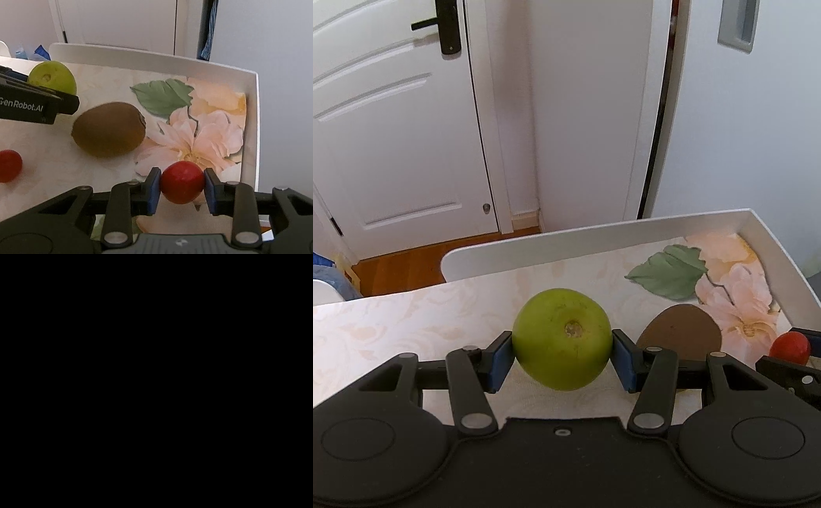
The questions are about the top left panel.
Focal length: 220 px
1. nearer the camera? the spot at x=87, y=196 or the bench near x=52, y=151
the spot at x=87, y=196
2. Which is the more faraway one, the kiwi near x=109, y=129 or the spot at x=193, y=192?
the kiwi near x=109, y=129
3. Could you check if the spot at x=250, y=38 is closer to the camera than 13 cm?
no
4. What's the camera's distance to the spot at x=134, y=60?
24.9 cm
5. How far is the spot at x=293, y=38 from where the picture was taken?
23.4 cm
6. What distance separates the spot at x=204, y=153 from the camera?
19.7 cm
